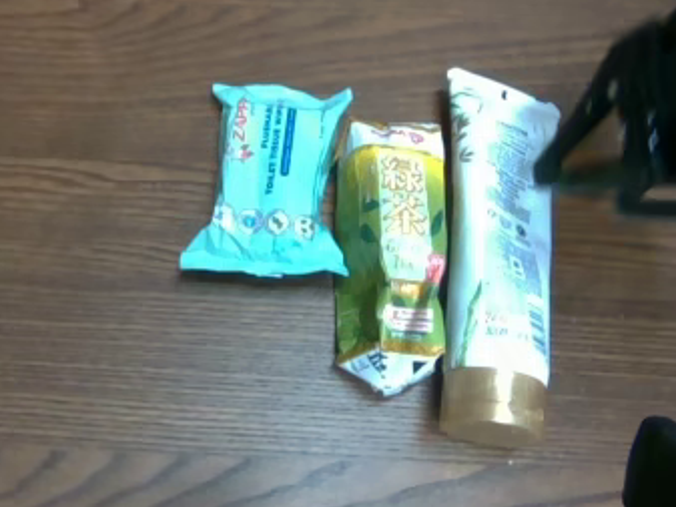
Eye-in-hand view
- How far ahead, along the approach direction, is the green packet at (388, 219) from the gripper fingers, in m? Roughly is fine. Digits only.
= 0.22
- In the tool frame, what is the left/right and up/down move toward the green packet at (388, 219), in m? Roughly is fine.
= right: 0.06 / down: 0.07
